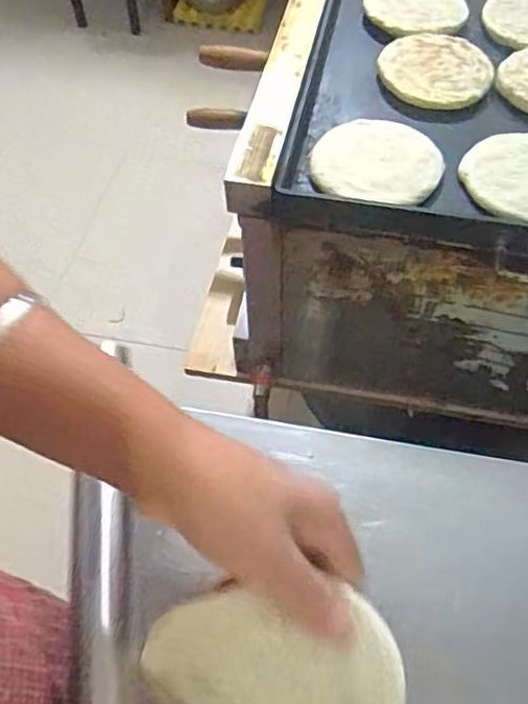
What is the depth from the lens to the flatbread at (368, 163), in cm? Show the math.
Opposite edges: (310, 152), (444, 172)
True size across the line of sight ≈ 13.1 cm
Apparent size = √((444 - 310)² + (172 - 152)²) = 135 px
Focal length ≈ 650 px
Distance = focal length × true size / apparent size = 650 × 13.1 / 135 = 63.1 cm
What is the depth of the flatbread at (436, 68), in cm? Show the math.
Opposite edges: (376, 68), (494, 75)
True size across the line of sight ≈ 13.3 cm
Apparent size = √((494 - 376)² + (75 - 68)²) = 118 px
Distance = focal length × true size / apparent size = 650 × 13.3 / 118 = 73.3 cm
